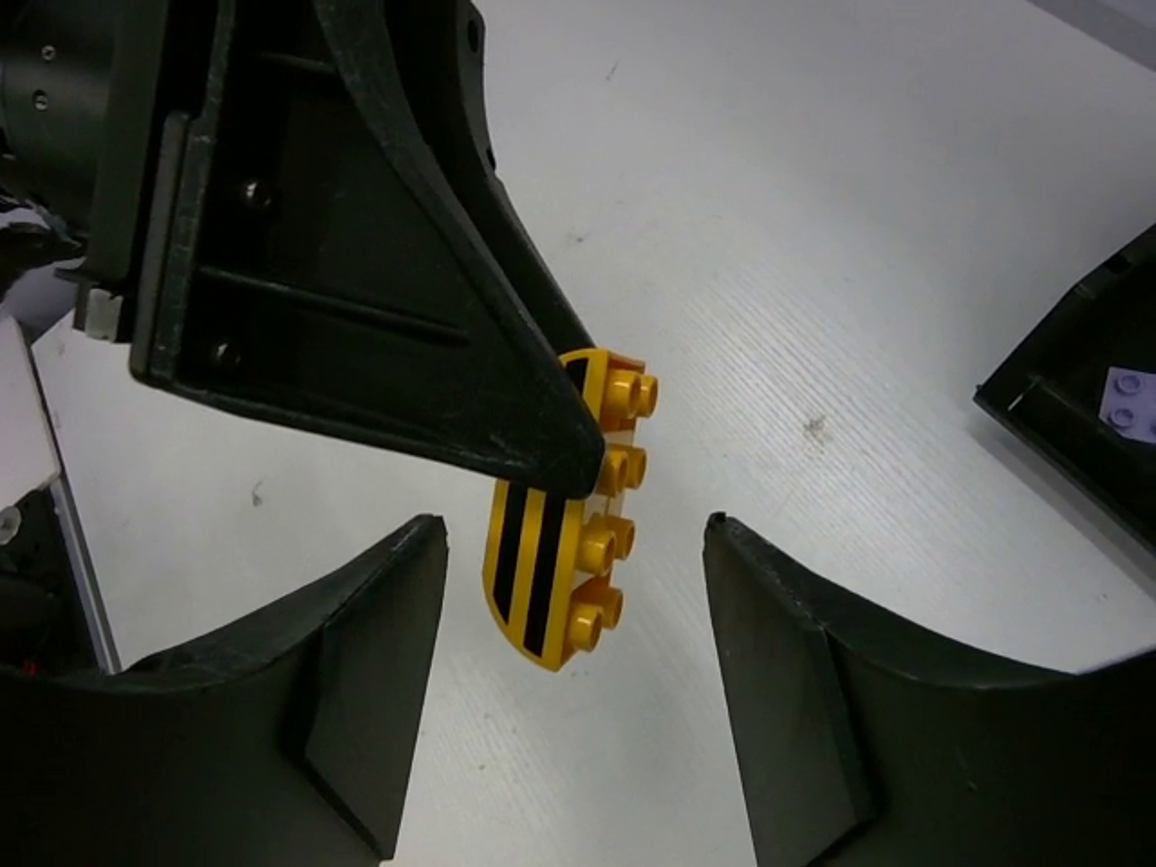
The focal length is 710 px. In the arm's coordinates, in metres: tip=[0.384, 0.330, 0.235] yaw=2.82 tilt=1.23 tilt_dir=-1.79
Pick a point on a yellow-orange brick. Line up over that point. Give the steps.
Yellow-orange brick: at (551, 587)
Spot straight below the gripper: (572, 530)
Gap right in the picture ≈ -0.002 m
Gap up in the picture ≈ -0.012 m
Picture right, in the arm's axes = (cos(yaw), sin(yaw)) = (cos(2.82), sin(2.82)) = (-0.949, 0.316)
Picture up, in the arm's axes = (-sin(yaw), cos(yaw)) = (-0.316, -0.949)
Move = gap right × picture right + gap up × picture up = -0.002 × (-0.949, 0.316) + (-0.012) × (-0.316, -0.949) = (0.006, 0.011) m
Goal = tip + move = (0.384, 0.330) + (0.006, 0.011) = (0.390, 0.341) m
Length of the move = √(0.006² + 0.011²) = 0.013 m
Lined up before the move (within 0.02 m)? 0.013 < 0.02, so yes
